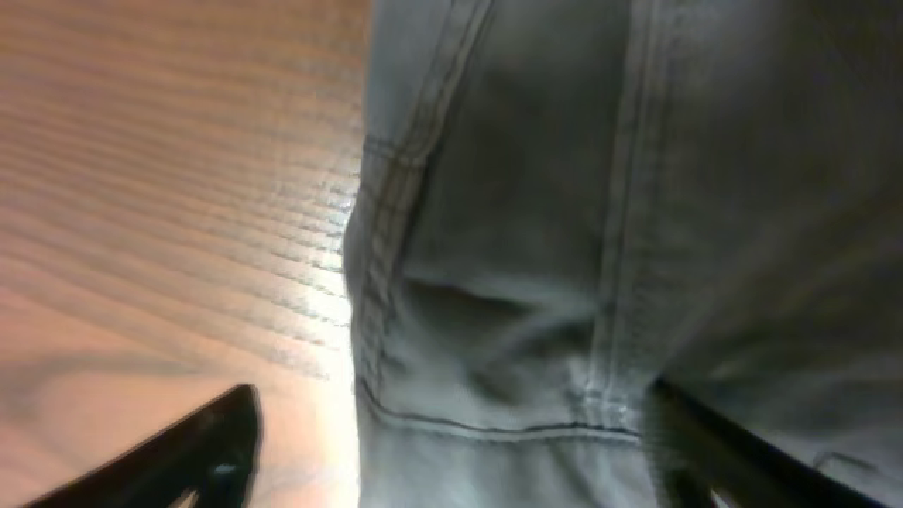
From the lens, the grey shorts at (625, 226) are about 3.9 in away.
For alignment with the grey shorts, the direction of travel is right.
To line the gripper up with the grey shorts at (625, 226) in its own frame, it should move 1.5 in to the right and 1.4 in up.
